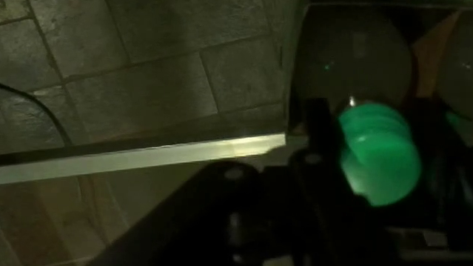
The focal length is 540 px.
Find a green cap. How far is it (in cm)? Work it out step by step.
Location: (380, 161)
Edges: (361, 105), (394, 202)
Size in pixels = sqrt((394 - 361)^2 + (202 - 105)^2) = 102 px
Physical size ≈ 2.9 cm
Distance from the camera = focal length * physical size / size in pixels = 540 * 2.9 / 102 = 15.4 cm
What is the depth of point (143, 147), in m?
0.369
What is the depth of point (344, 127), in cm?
15.6
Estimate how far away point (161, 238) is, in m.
0.098
